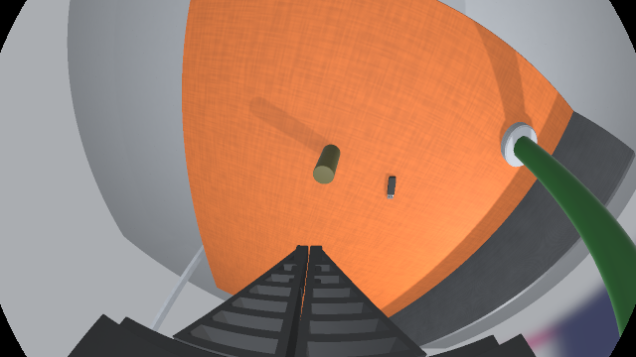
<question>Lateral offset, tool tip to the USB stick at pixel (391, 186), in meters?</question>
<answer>0.136 m right</answer>
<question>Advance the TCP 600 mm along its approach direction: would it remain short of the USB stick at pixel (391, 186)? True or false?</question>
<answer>false</answer>
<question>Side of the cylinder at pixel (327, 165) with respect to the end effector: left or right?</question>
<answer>right</answer>
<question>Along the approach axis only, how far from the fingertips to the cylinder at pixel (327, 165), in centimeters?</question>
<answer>22.1 cm</answer>
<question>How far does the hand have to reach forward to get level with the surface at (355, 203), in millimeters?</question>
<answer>324 mm</answer>
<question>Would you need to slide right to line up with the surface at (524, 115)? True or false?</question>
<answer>true</answer>
